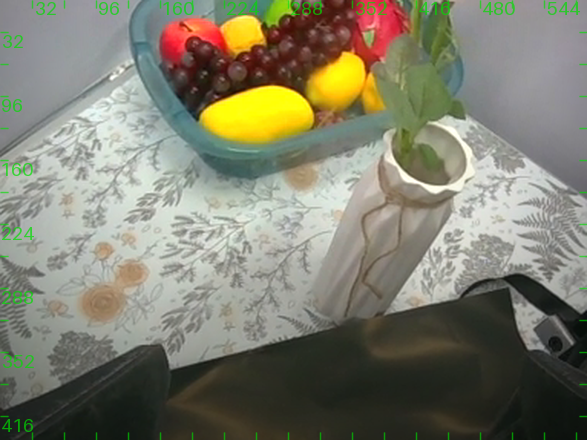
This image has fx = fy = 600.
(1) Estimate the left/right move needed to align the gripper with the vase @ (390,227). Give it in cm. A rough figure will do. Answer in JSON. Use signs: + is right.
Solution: {"right_cm": 3}
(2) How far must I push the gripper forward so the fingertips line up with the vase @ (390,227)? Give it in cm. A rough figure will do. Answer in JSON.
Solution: {"estimate_cm": 25}
